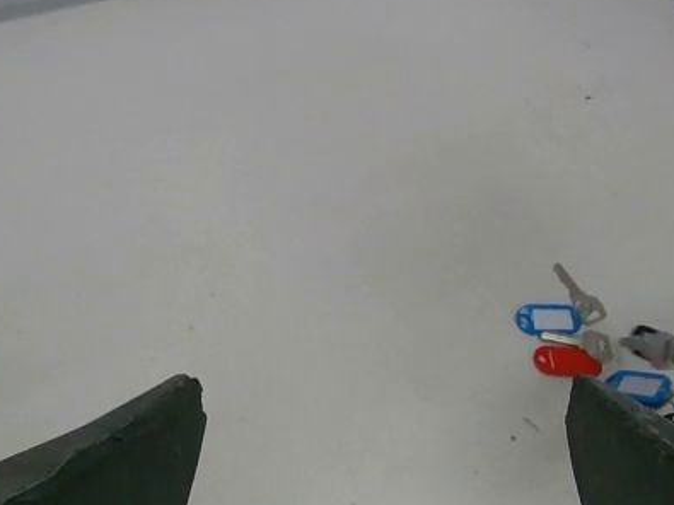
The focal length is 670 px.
The camera depth at the surface at [231, 2] is 59.8 cm.
The camera depth at the surface at [157, 2] is 58.3 cm.
In camera coordinates, the surface at [456, 237] has a depth of 48.7 cm.
From where the picture was taken, the surface at [625, 284] is about 48.8 cm away.
The camera sees the surface at [70, 46] at a depth of 53.6 cm.
Ranking the surface at [263, 280] and the surface at [166, 481] by depth, the farther comes out as the surface at [263, 280].
The distance from the surface at [625, 284] to the surface at [231, 2] is 40.2 cm.
